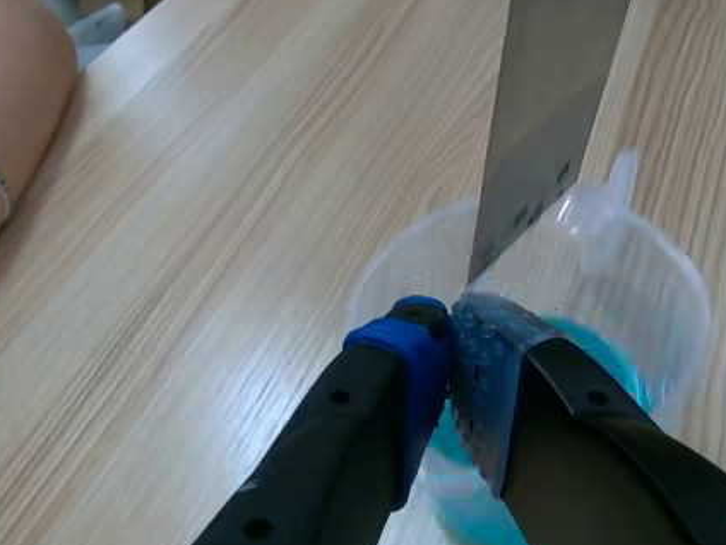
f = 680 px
Input: Does the gap between the lens and the strip seen at (562, 60) exceed 20 centimeters?
Output: No.
Input: Give an estimate of the distance between the strip seen at (562, 60) and pixel (71, 12). Measure in centimeters.
Output: 205.6 centimeters.
Input: For pixel (31, 209) and pixel (538, 242), which is farther from the camera?
Output: Pixel (31, 209).
Input: If you stretched a string from pixel (574, 240) straight to pixel (182, 357), how long would it be (centimeters)?
Output: 17.9 centimeters.
Input: Depth of pixel (201, 485) from the viewer (centimeters)?
Output: 25.6 centimeters.
Input: I'm checking: pixel (574, 240) further than 9 centimeters from the camera?
Output: Yes.
